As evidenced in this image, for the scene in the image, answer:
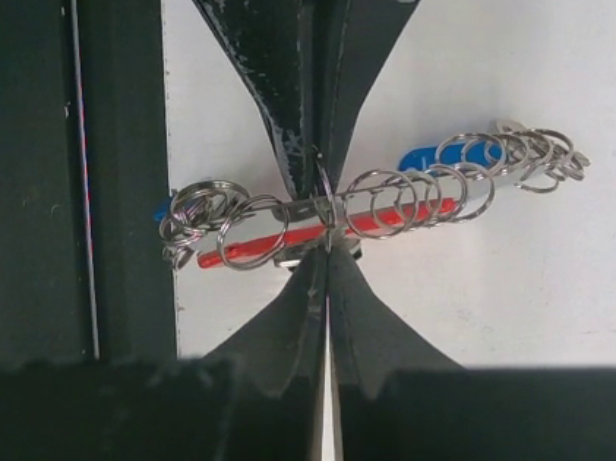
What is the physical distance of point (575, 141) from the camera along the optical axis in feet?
0.87

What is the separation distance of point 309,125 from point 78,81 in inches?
5.54

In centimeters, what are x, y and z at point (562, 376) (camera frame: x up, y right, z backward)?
(-0.9, 1.5, -3.3)

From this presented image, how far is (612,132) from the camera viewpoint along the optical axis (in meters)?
0.27

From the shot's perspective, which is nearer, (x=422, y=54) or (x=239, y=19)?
(x=239, y=19)

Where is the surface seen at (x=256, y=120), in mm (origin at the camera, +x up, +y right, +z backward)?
(48, -22, -246)

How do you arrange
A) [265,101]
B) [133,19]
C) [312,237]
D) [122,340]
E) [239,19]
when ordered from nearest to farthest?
1. [239,19]
2. [265,101]
3. [312,237]
4. [133,19]
5. [122,340]

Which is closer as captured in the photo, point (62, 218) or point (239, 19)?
point (239, 19)

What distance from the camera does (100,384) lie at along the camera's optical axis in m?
0.03

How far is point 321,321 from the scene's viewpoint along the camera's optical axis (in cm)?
9.9

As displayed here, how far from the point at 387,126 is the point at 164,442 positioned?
0.23 m

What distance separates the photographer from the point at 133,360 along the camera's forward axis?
0.849 ft

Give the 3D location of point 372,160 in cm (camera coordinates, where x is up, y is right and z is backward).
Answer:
(3.2, 2.9, -25.4)

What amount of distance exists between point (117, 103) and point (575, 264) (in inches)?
8.88

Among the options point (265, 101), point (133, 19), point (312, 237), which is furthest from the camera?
point (133, 19)

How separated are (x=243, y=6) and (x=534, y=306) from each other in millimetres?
232

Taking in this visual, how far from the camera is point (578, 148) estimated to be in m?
0.27

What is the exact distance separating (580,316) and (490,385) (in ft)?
0.92

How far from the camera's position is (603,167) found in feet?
0.88

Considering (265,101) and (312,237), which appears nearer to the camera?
(265,101)

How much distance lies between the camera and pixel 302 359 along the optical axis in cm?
8.1

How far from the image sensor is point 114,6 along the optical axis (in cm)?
23.3

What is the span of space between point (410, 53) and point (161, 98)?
0.362 feet
